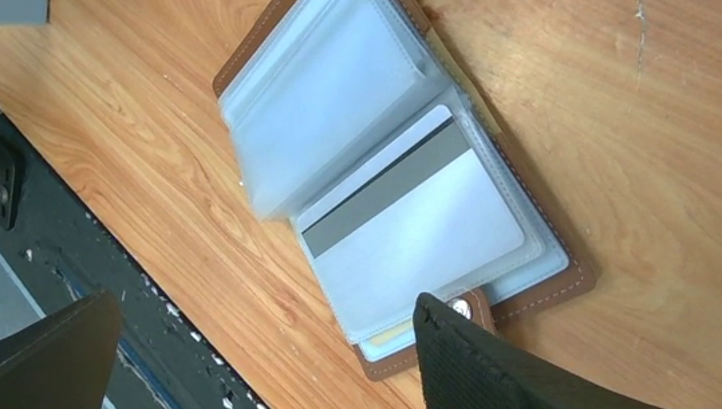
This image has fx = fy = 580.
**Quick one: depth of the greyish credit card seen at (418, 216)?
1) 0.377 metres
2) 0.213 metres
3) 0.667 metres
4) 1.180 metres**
2)

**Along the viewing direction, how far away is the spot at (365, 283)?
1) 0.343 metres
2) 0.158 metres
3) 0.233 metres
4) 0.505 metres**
3)

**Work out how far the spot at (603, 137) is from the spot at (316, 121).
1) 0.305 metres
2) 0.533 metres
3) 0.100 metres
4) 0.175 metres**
3)

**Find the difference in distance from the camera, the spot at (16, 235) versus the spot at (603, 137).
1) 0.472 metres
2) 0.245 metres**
2)

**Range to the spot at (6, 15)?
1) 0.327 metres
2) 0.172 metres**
1)

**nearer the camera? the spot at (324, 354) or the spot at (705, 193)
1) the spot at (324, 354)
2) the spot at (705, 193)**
2)

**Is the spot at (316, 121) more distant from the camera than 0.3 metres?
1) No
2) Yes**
1)

